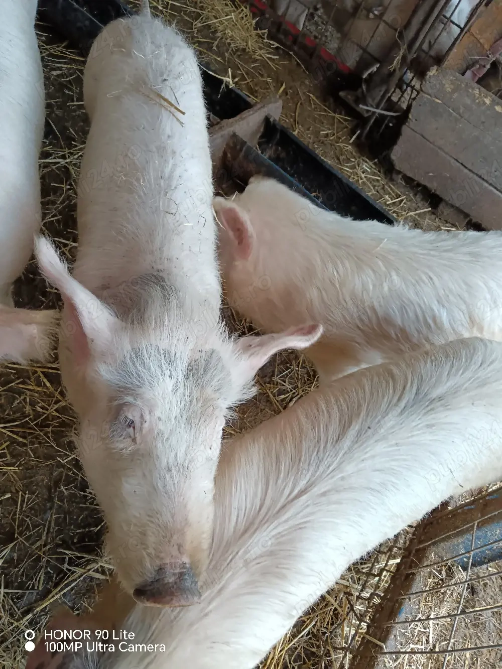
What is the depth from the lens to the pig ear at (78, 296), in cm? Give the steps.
Edges: (40, 235), (109, 351)
Physical size parallel to the image plane: about 15.7 cm
Apparent size = sqrt((109 - 40)^2 + (351 - 235)^2) = 135 px
Focal length: about 520 px
Distance = focal length * physical size / apparent size = 520 * 15.7 / 135 = 60.5 cm
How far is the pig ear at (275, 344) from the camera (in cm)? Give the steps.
Edges: (242, 363), (317, 324)
Physical size parallel to the image plane: about 10.4 cm
Apparent size = sqrt((317 - 242)^2 + (363 - 324)^2) = 85 px
Distance = focal length * physical size / apparent size = 520 * 10.4 / 85 = 63.6 cm
